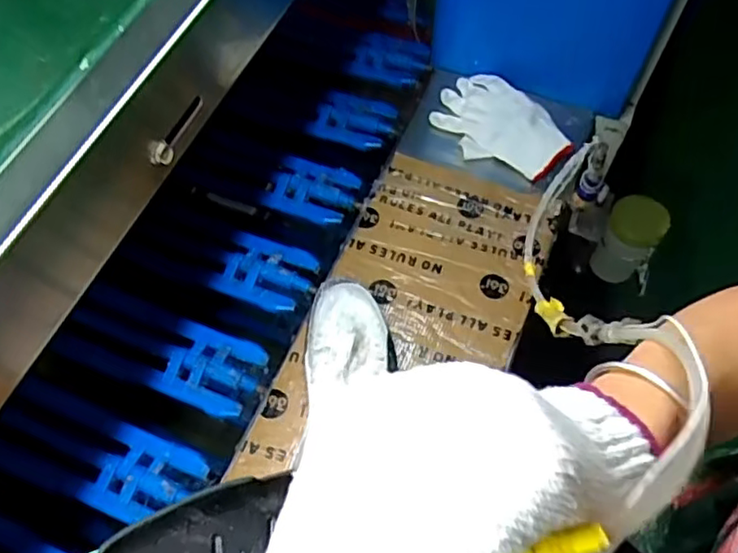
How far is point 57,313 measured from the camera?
2.471 feet

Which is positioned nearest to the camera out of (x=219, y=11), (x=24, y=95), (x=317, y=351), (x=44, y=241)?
(x=24, y=95)

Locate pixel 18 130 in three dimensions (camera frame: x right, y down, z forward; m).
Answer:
(-0.209, -0.087, 0.374)

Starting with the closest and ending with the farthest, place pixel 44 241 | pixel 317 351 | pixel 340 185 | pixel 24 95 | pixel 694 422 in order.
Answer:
pixel 694 422 < pixel 24 95 < pixel 317 351 < pixel 44 241 < pixel 340 185

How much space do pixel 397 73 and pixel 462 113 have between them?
0.578 feet

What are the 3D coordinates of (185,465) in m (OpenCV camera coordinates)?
(-0.203, 0.210, 0.695)

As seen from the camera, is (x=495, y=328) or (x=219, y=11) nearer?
(x=495, y=328)

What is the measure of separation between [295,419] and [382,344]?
12.4cm

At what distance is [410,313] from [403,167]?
218 millimetres

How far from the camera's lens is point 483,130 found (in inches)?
34.24

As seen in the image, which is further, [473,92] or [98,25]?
[473,92]

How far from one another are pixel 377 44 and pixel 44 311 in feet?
2.15

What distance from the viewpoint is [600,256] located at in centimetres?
91.0

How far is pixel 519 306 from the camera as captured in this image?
0.74m

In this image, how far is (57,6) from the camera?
0.44 meters

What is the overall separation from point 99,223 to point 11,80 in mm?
431

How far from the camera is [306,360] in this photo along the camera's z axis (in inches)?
26.82

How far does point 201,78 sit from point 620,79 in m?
0.73

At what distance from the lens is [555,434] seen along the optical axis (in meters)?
0.18

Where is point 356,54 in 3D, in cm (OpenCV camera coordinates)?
(-2.0, -36.3, 102.5)

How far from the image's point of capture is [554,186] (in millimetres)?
630

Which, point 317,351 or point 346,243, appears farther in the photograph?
point 346,243

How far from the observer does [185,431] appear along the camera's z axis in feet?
2.99
